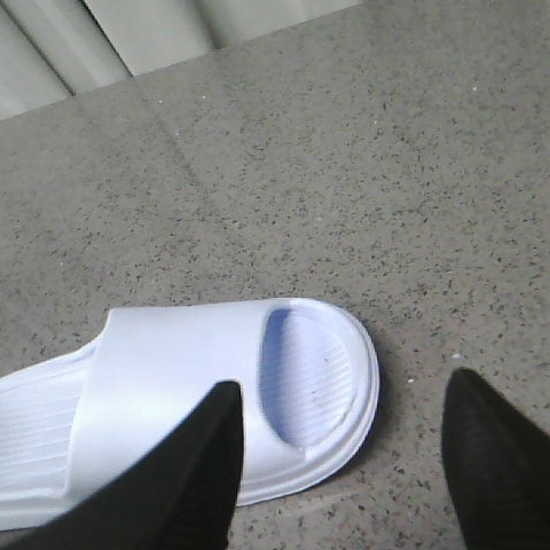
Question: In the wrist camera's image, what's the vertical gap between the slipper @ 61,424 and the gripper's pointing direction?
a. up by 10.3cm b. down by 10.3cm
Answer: b

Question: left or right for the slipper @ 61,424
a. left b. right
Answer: a

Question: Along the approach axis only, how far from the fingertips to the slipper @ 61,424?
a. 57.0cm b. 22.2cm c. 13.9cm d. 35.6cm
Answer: c

